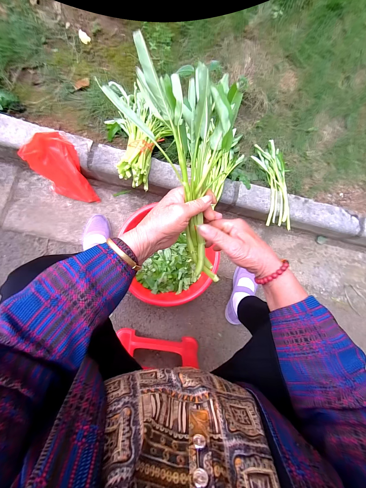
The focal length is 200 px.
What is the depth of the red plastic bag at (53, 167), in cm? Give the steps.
Edges: (33, 135), (99, 201)
True size ≈ 31.2 cm
Size in pixels = sqrt((99 - 33)^2 + (201 - 135)^2) = 93 px
Distance from the camera = focal length * true size / size in pixels = 200 * 31.2 / 93 = 67.1 cm
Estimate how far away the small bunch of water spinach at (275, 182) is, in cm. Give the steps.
Edges: (269, 140), (289, 230)
True size ≈ 35.3 cm
Size in pixels = sqrt((289 - 269)^2 + (230 - 140)^2) = 92 px
Distance from the camera = focal length * true size / size in pixels = 200 * 35.3 / 92 = 76.7 cm
